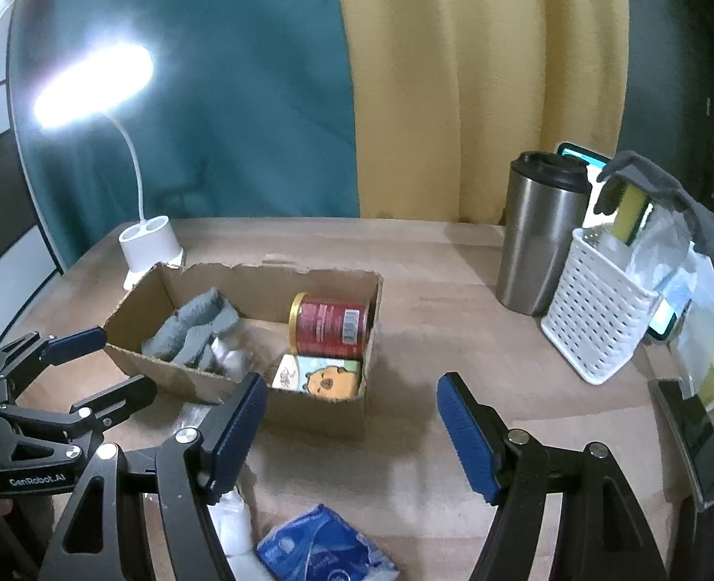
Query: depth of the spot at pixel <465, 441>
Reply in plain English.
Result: From the lens, the spot at pixel <465, 441> is about 8.1 centimetres away.
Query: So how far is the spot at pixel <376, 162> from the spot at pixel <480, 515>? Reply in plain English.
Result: In the real scene, the spot at pixel <376, 162> and the spot at pixel <480, 515> are separated by 44.2 centimetres, point to point.
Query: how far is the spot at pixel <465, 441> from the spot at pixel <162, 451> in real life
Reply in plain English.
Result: Taking depth into account, the spot at pixel <162, 451> and the spot at pixel <465, 441> are 8.9 centimetres apart.
